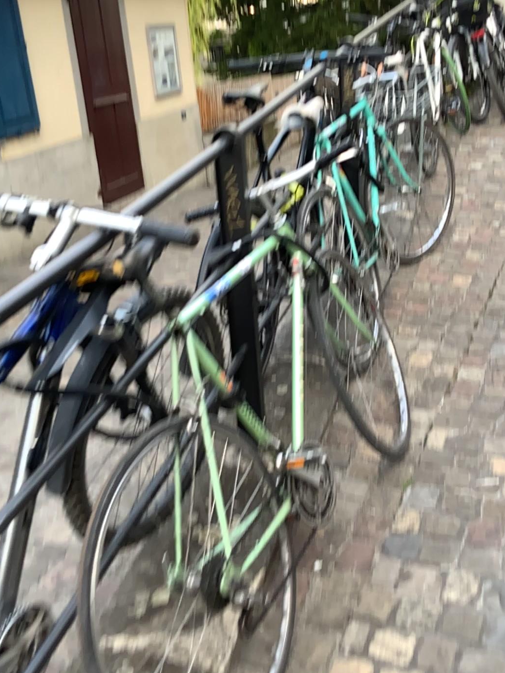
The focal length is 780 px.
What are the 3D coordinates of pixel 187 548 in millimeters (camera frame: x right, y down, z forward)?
(-149, 491, 1832)

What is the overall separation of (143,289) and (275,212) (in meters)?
0.82

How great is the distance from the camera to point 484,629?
70.3 inches

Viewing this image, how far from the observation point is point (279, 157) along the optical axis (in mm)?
2562

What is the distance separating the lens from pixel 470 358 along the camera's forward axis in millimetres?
2870

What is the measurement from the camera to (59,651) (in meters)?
1.81

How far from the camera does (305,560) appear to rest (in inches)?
79.9

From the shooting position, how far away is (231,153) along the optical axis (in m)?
2.06

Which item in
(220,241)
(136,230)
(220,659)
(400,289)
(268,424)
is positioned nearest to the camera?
(136,230)

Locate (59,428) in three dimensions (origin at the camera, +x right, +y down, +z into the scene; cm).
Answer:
(-38, 18, 158)

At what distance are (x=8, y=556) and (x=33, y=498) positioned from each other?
128mm

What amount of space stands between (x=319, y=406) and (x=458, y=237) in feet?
5.90

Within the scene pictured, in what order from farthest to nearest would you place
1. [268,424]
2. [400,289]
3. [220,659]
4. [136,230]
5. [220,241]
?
[400,289] > [268,424] > [220,241] > [220,659] > [136,230]

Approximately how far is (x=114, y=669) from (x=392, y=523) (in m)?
0.82

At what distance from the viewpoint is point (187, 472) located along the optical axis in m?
1.99

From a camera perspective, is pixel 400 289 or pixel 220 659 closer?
pixel 220 659

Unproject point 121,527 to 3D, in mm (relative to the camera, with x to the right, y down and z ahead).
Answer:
(-283, 413, 1719)

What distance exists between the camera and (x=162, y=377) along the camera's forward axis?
1866mm

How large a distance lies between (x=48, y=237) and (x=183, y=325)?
1.18ft

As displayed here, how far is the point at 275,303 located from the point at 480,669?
1.13 m

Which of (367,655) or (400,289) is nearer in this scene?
(367,655)

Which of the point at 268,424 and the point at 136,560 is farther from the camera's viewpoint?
the point at 268,424

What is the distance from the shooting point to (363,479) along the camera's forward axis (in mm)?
2343
